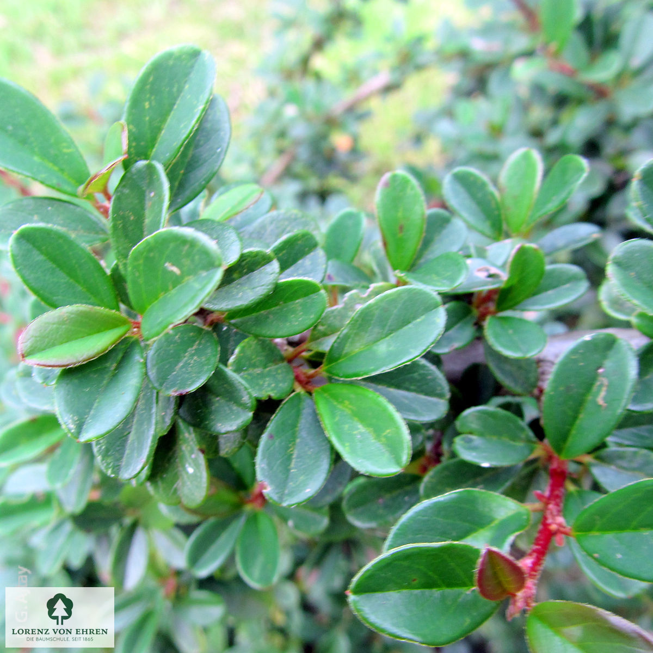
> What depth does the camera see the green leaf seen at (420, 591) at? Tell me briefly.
Approximately 0.083 metres.
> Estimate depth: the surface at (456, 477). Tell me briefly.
The camera is 0.104 metres from the surface at (456, 477).
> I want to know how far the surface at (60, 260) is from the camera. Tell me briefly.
I'd estimate 0.088 metres.
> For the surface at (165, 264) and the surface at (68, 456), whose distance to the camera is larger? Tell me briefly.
I think the surface at (68, 456).
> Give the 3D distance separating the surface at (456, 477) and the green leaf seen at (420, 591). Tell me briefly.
Around 0.025 metres, point to point.
